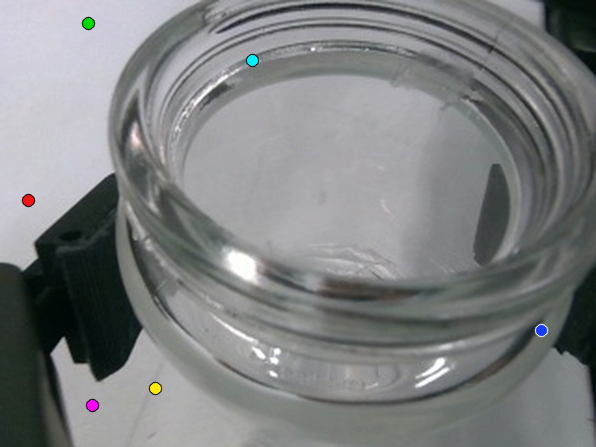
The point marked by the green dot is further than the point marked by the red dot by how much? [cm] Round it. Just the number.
9
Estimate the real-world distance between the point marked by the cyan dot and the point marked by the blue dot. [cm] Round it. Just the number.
13
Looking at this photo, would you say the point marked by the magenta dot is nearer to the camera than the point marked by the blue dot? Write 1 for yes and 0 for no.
0
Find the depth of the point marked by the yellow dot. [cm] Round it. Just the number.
18
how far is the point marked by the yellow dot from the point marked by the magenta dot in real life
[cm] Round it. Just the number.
3
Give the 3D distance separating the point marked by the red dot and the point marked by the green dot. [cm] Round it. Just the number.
17
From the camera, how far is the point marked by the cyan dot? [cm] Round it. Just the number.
16
